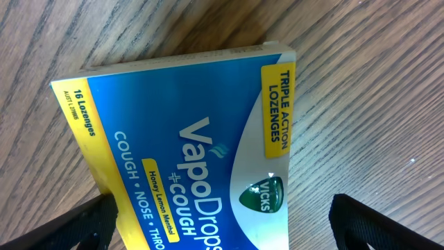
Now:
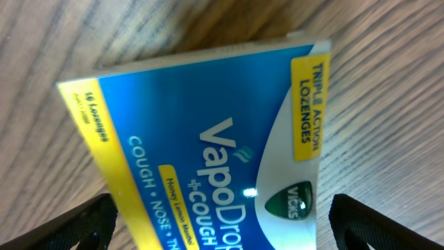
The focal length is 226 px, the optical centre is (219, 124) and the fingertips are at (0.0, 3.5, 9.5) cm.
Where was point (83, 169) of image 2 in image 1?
[71, 171]
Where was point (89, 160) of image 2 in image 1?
[77, 163]
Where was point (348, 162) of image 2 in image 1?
[321, 155]
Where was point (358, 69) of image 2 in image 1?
[323, 68]
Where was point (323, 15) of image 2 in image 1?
[287, 20]
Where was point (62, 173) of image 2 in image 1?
[51, 177]
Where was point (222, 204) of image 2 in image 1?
[200, 196]
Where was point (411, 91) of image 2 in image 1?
[371, 87]
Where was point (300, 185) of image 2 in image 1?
[271, 180]
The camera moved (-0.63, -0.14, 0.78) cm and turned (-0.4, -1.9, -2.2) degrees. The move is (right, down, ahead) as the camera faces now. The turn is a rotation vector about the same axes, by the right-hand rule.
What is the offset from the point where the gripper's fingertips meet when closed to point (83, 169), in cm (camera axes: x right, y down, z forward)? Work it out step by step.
Same point in image 1: (71, 171)
Lens distortion: small
With the camera's turn undone = (71, 171) rotated by (0.4, 1.9, 2.2) degrees = (80, 163)
Parallax in y = 163 − 169 = -6 px, too small to triangulate
Depth by eye ≈ 11.2 cm
Right of the camera = (x − centre x) × depth / focal length = (83 − 219) × 11.2 / 226 = -6.7 cm
Down from the camera = (y − centre y) × depth / focal length = (169 − 124) × 11.2 / 226 = 2.2 cm
Offset = (right, down, depth) − fingertips = (-6.7, 2.2, 11.2) − (0.0, 3.5, 9.5) = (-6.7, -1.3, 1.7) cm
Between the fingers? no
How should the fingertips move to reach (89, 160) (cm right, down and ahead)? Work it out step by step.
Same point in image 1: (77, 163)
Lens distortion: small
With the camera's turn undone = (77, 163) rotated by (0.4, 1.9, 2.2) degrees = (86, 155)
Parallax in y = 155 − 160 = -5 px, too small to triangulate
Depth by eye ≈ 11.0 cm
Right of the camera = (x − centre x) × depth / focal length = (89 − 219) × 11.0 / 226 = -6.3 cm
Down from the camera = (y − centre y) × depth / focal length = (160 − 124) × 11.0 / 226 = 1.8 cm
Offset = (right, down, depth) − fingertips = (-6.3, 1.8, 11.0) − (0.0, 3.5, 9.5) = (-6.3, -1.7, 1.5) cm
Between the fingers? no
